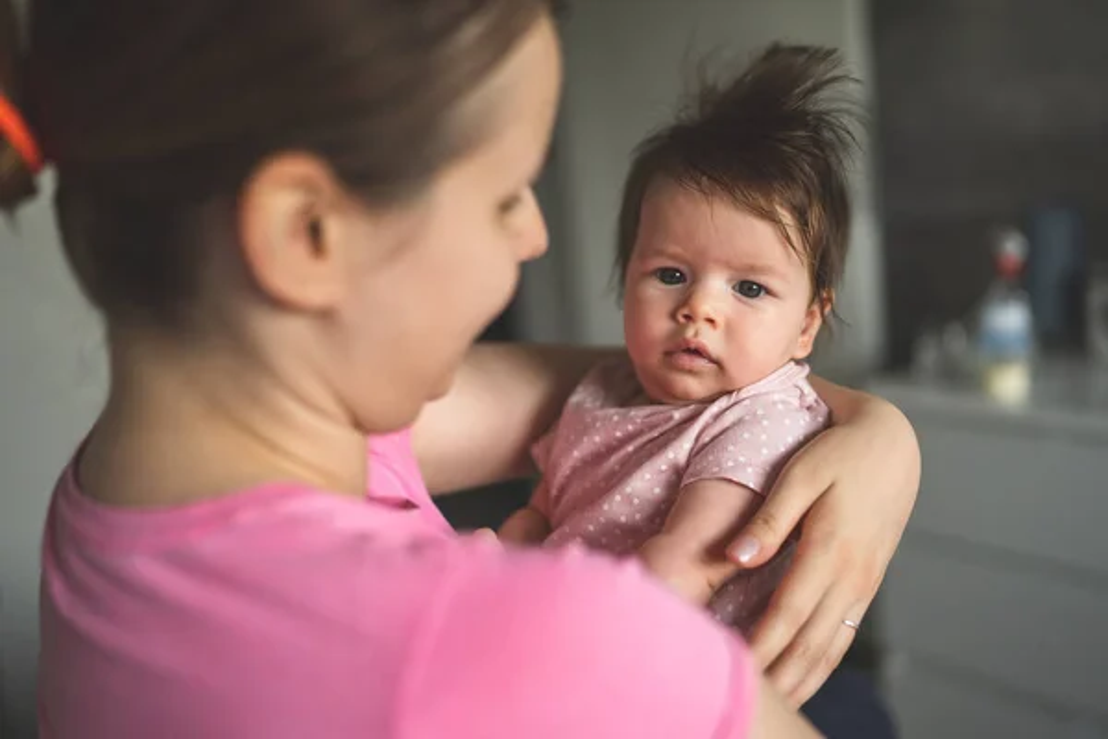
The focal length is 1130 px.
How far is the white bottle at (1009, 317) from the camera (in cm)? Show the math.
Edges: (1005, 228), (1005, 405)
Actual size ≈ 34.0 cm
Size in pixels = 405 - 228 = 177 px
Depth = focal length × actual size / size in pixels = 1130 × 34.0 / 177 = 217.1 cm
